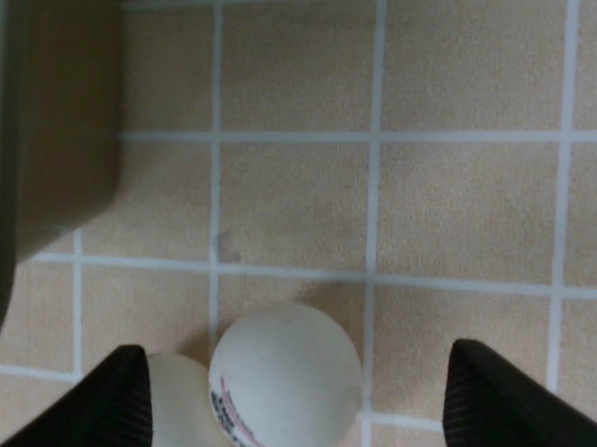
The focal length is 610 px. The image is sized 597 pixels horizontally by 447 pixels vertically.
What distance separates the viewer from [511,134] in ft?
0.539

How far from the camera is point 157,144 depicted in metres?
0.190

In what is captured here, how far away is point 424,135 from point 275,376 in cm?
7.6

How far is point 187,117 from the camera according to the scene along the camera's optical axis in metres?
0.187

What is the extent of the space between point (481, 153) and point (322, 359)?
69 millimetres

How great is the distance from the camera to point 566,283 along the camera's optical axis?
0.162m

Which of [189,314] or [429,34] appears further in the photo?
[189,314]

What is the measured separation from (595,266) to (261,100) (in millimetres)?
101

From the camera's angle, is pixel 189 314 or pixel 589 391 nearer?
pixel 589 391

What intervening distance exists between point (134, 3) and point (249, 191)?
0.226ft

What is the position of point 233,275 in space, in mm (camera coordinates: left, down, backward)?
(20, 16, -186)

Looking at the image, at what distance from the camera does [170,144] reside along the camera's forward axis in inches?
7.44

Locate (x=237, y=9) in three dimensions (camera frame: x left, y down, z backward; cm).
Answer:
(1.8, -6.3, -18.1)

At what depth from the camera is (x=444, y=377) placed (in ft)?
0.562

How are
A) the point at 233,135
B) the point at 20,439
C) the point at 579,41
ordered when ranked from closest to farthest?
the point at 20,439
the point at 579,41
the point at 233,135

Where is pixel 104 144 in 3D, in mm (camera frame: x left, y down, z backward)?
(56, -23, -176)

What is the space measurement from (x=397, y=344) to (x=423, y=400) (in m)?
0.017

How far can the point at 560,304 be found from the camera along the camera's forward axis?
0.535ft

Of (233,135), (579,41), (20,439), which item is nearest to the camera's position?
(20,439)

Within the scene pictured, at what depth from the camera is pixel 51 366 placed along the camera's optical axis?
0.205 meters

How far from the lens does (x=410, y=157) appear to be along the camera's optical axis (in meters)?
0.171

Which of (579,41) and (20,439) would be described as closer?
(20,439)

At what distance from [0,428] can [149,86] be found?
0.427 feet
